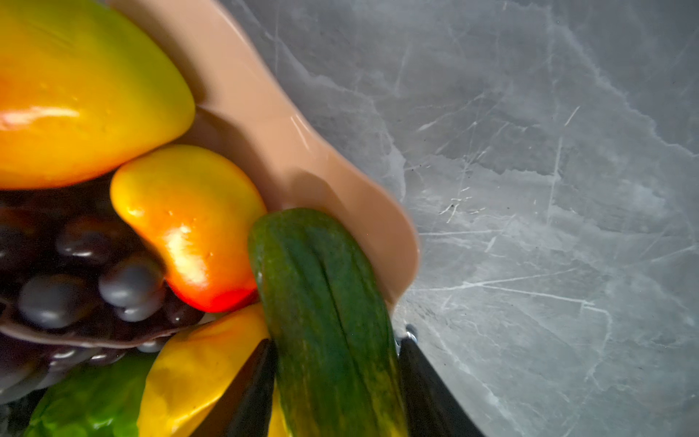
| nearest pick (the point at (343, 400), the point at (64, 367)) | the point at (343, 400) |
| depth margin the point at (597, 382) over the point at (556, 49) | 6.3 centimeters |
| farther item, the point at (579, 106) vs the point at (477, 382) | the point at (477, 382) |
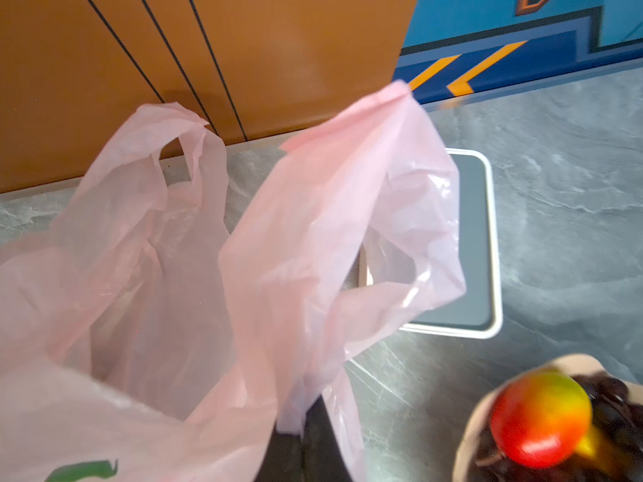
| farther item, the point at (478, 330) vs the point at (443, 348) | the point at (443, 348) |
